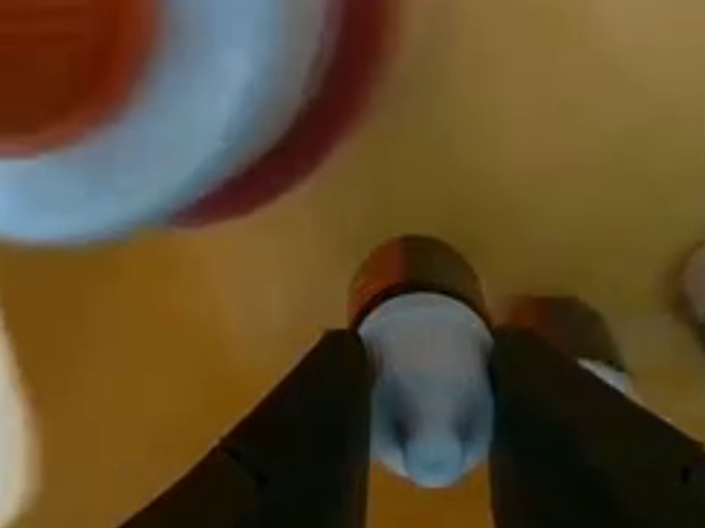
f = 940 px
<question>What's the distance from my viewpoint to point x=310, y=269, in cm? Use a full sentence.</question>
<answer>Point x=310, y=269 lies at roughly 14.4 cm from the camera.</answer>
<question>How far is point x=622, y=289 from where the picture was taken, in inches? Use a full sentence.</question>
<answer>Relative to the camera, point x=622, y=289 sits at a depth of 5.6 in.</answer>
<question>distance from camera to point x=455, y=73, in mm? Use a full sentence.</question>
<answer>Seen from the camera, point x=455, y=73 lies at a depth of 135 mm.</answer>
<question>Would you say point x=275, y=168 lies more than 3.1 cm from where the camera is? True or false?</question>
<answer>true</answer>
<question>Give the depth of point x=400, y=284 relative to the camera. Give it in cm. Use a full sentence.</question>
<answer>From the lens, point x=400, y=284 is about 11.4 cm away.</answer>
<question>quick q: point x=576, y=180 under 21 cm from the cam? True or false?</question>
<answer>true</answer>
